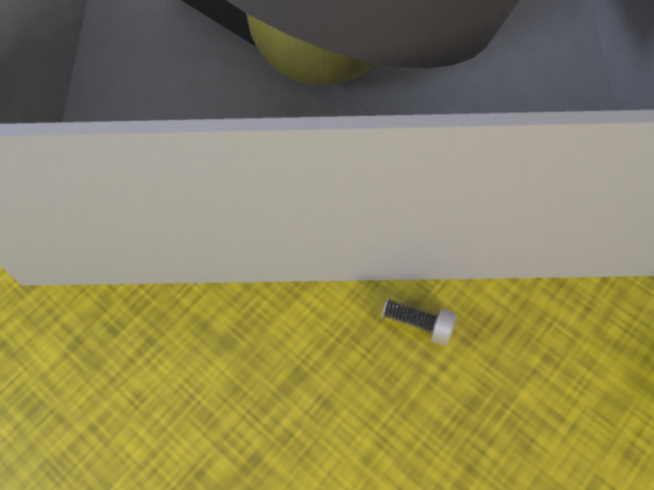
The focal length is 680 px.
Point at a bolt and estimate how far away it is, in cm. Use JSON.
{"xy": [423, 320], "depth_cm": 29.9}
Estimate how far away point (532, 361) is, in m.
0.300
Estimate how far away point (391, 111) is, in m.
0.358
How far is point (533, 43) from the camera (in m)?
0.375
